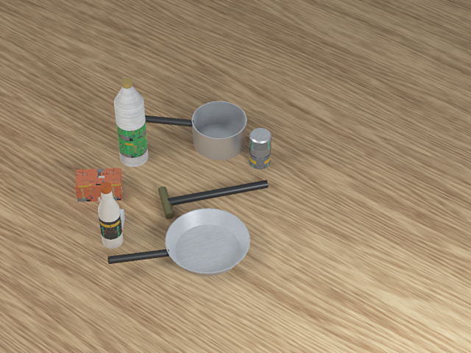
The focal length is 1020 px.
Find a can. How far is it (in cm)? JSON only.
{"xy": [260, 148], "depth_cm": 306.4}
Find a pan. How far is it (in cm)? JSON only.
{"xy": [201, 243], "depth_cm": 292.7}
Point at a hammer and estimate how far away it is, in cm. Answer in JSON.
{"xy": [204, 195], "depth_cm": 303.0}
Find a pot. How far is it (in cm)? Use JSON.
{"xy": [213, 129], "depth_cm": 324.9}
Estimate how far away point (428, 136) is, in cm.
323.9
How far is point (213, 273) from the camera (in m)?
2.802
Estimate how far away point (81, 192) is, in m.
3.009
